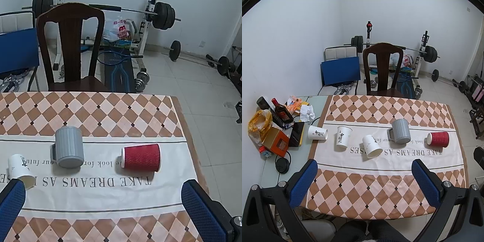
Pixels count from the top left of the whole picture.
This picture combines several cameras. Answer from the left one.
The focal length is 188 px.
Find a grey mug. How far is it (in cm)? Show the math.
Position in the image: (69, 147)
Edge pixels: (67, 126), (67, 168)
Size in pixels = 168 - 126 = 42 px
Actual size: about 12.1 cm
Distance = focal length * actual size / size in pixels = 188 * 12.1 / 42 = 54.2 cm
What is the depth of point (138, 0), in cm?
185.5
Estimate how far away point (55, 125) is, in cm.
63.6
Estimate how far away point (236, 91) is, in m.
2.201
